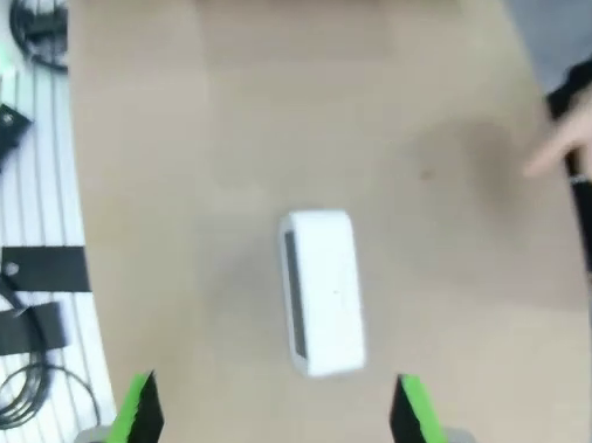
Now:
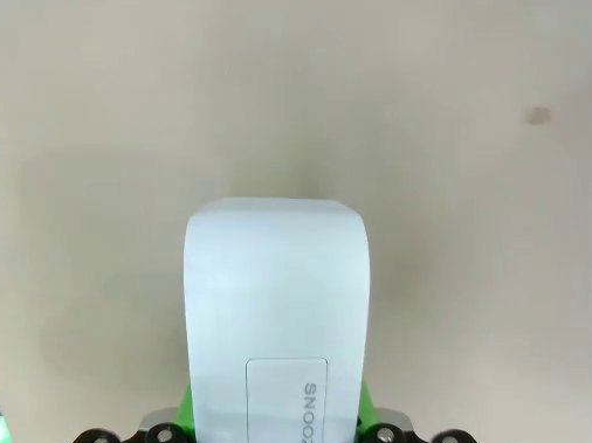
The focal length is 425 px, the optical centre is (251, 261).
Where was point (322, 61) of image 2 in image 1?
[318, 164]
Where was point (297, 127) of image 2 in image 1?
[311, 198]
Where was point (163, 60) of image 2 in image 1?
[238, 167]
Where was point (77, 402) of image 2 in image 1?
[188, 387]
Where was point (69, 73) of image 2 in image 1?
[180, 173]
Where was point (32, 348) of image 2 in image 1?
[153, 353]
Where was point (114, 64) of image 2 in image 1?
[209, 169]
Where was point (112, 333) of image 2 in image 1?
[216, 328]
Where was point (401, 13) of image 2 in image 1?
[352, 135]
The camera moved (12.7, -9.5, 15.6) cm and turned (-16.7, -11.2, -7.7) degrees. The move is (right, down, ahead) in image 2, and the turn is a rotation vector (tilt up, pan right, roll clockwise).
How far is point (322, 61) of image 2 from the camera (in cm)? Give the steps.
Same point in image 1: (318, 164)
Lens distortion: too large to triangulate
Estimated depth ≈ 19.1 cm
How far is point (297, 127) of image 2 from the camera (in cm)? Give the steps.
Same point in image 1: (311, 198)
Lens distortion: small
With the camera's turn undone = (311, 198) rotated by (16.7, 11.2, 7.7) degrees = (428, 71)
Disparity in x = 428 − 297 = 131 px
Pixels from centre = 428 − 251 = 177 px
Depth = (focal length × move right − pixels from centre × move ahead) / disparity = (425 × 12.7 − 177 × 15.6) / 131 = (5397.5 − 2761.2) / 131 = 2636.3 / 131 = 20.1 cm
